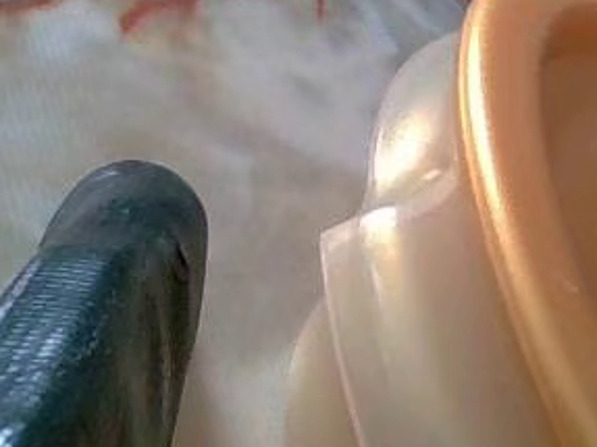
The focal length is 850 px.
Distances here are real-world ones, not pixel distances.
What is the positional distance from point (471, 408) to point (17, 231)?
65 millimetres

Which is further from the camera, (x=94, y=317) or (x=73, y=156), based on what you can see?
(x=73, y=156)

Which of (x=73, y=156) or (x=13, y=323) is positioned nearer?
(x=13, y=323)

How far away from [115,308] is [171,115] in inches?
2.97

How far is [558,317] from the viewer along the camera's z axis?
2.86 inches

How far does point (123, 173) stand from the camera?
0.361 ft

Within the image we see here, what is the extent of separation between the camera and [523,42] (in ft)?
0.331

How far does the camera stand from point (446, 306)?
3.17 inches

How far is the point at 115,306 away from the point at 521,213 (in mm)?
38

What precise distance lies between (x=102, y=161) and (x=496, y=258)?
0.071 m

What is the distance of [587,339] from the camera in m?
0.072

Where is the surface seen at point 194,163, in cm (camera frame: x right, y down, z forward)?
(-1.7, -1.0, 14.1)

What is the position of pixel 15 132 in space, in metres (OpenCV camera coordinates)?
(-0.040, -0.013, 0.124)

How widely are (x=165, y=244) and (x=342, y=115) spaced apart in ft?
0.303

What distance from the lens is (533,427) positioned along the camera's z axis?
2.84 inches

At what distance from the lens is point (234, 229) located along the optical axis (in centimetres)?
13.7

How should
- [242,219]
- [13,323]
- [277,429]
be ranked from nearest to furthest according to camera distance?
[13,323]
[277,429]
[242,219]

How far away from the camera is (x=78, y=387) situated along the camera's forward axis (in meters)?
0.065

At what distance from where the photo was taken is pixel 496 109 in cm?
8.9

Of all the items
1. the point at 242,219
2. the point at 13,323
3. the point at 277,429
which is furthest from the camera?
the point at 242,219

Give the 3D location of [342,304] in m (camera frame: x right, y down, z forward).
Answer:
(0.005, 0.008, 0.088)

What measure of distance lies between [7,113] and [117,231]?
1.83 inches

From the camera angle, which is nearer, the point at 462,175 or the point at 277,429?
the point at 462,175
